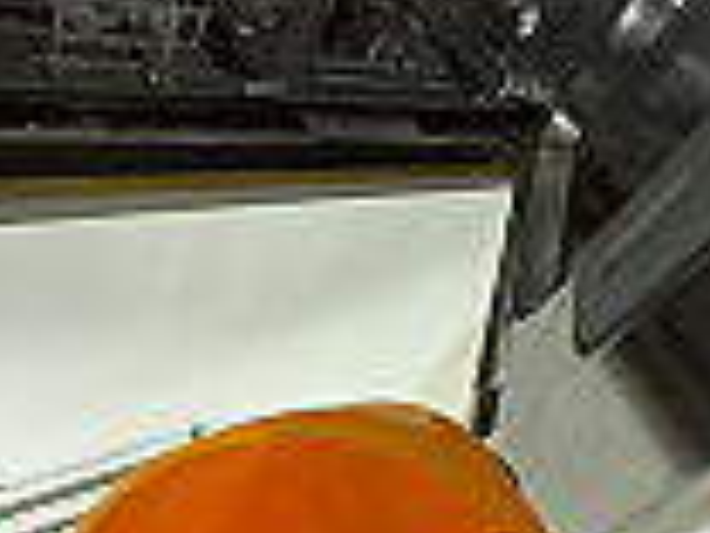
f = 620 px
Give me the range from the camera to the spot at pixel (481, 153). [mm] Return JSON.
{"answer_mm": 644}

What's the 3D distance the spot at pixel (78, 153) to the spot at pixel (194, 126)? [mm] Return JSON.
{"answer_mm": 86}

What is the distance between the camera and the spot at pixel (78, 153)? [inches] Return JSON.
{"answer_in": 16.9}

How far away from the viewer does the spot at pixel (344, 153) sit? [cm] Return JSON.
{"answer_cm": 54.3}

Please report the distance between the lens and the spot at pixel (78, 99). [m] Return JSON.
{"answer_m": 0.436}

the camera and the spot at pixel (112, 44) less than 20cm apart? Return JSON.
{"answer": false}

